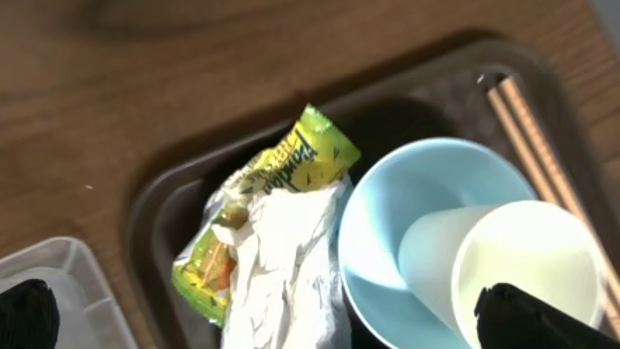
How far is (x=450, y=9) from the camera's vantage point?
0.317m

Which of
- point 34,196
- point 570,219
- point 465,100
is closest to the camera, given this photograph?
point 570,219

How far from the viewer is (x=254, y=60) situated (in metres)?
0.290

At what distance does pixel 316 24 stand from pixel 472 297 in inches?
7.44

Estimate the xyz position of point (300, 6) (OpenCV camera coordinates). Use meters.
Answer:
(-0.007, -0.112, 0.297)

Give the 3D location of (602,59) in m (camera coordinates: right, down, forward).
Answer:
(0.206, -0.082, 0.336)

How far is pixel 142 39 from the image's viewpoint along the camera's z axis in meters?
0.277

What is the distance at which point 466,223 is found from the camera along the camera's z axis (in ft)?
0.739

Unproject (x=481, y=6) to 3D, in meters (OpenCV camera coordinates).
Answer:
(0.119, -0.118, 0.321)

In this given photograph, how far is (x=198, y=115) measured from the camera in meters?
0.282

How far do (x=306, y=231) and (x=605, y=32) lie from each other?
0.873 feet

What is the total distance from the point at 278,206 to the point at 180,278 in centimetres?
6.7

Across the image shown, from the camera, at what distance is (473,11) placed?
0.320 m

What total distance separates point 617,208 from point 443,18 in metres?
0.173

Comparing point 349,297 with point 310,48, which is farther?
point 310,48

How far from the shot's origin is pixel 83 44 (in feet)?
0.886

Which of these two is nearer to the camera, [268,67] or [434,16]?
[268,67]

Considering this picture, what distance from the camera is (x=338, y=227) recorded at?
0.257 m

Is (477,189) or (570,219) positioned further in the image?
(477,189)

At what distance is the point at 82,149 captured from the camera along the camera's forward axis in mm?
268

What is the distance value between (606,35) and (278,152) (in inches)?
10.09

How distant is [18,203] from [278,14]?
0.201 metres

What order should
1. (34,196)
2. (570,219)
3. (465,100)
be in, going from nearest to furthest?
(570,219) < (34,196) < (465,100)
